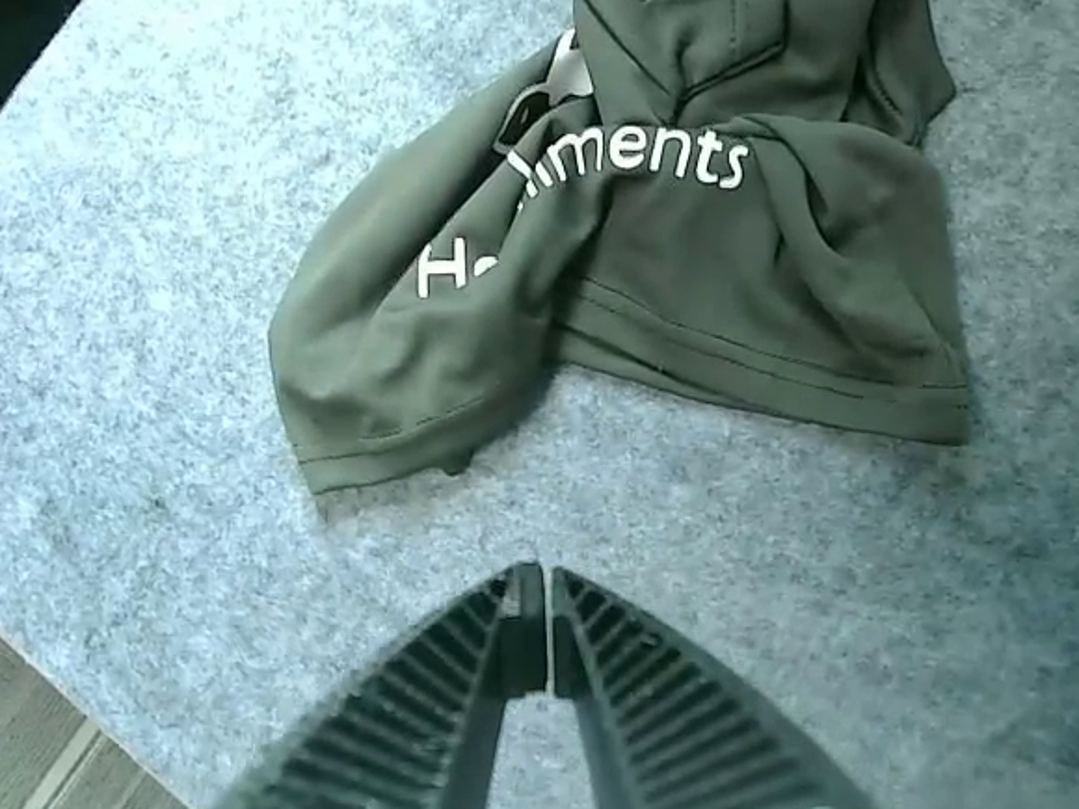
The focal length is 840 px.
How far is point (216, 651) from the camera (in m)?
0.308
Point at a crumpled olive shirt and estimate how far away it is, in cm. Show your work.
Location: (745, 244)
Opposite edges: (302, 258), (945, 207)
Apparent size = √((945 - 302)² + (258 - 207)²) = 645 px
True size ≈ 21.9 cm
Distance = focal length · true size / apparent size = 840 · 21.9 / 645 = 28.5 cm
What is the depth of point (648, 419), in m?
0.292
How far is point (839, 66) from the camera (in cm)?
27.4
